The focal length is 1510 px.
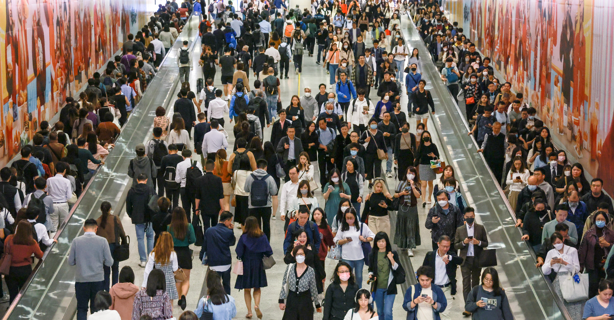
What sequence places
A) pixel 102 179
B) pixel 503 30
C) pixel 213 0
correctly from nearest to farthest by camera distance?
pixel 102 179
pixel 503 30
pixel 213 0

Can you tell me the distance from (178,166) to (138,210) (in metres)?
2.17

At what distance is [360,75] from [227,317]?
849 inches

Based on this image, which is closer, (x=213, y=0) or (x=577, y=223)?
(x=577, y=223)

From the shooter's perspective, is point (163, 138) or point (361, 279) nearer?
point (361, 279)

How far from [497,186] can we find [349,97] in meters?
8.92

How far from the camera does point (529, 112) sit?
28.9 metres

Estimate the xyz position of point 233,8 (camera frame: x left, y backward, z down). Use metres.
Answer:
(3.02, -62.25, -6.26)

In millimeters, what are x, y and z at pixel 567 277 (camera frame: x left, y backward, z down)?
(-3106, -18016, 1397)

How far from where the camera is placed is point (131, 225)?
81.9 ft

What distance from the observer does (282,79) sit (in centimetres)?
4544

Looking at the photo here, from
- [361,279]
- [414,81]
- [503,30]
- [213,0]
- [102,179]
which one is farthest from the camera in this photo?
[213,0]

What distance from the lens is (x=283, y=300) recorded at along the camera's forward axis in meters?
17.1

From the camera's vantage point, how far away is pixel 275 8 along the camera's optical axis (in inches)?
2635

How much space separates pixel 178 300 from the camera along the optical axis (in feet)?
59.0

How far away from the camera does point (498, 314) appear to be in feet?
50.8

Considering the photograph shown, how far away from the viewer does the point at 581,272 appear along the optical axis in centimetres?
1894

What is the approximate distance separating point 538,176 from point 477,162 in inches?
233

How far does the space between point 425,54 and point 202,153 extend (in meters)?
24.1

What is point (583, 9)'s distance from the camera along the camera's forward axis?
29.5 m

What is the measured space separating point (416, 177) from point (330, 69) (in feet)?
63.1

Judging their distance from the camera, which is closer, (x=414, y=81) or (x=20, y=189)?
(x=20, y=189)

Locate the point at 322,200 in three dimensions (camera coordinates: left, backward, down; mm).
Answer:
(-284, -26875, 717)
